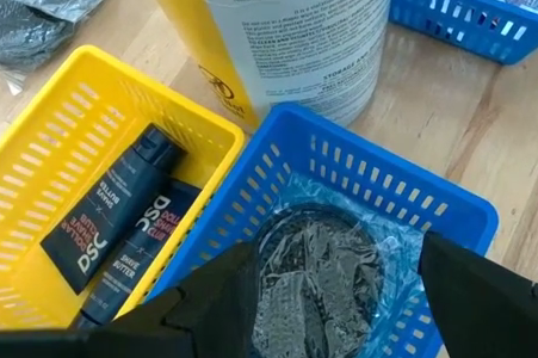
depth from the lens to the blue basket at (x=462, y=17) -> 21.6 cm
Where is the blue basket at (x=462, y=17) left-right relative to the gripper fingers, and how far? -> Right 7.9 cm
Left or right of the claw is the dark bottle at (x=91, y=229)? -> Left
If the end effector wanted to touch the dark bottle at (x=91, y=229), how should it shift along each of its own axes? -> Left 13.2 cm / down 4.6 cm / forward 10.1 cm
